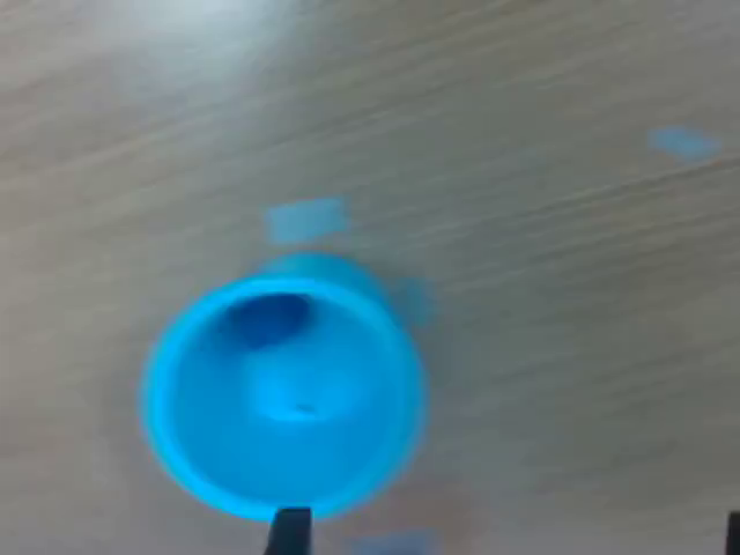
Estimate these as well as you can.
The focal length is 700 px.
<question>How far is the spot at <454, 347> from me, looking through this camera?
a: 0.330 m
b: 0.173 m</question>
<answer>a</answer>
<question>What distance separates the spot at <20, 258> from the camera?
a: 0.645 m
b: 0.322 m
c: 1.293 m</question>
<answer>b</answer>
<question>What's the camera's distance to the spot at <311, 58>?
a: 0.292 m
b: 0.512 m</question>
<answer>a</answer>
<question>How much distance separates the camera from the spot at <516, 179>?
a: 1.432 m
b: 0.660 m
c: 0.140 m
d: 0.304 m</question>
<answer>d</answer>
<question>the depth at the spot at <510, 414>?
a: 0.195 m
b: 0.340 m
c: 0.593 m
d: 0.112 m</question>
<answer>b</answer>
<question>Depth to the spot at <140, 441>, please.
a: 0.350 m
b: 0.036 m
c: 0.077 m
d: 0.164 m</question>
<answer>a</answer>
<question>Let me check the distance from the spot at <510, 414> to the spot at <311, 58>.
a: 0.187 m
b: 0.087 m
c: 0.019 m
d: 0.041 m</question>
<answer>a</answer>
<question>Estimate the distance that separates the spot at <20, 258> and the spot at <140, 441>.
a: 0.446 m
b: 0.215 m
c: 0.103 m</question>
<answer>c</answer>
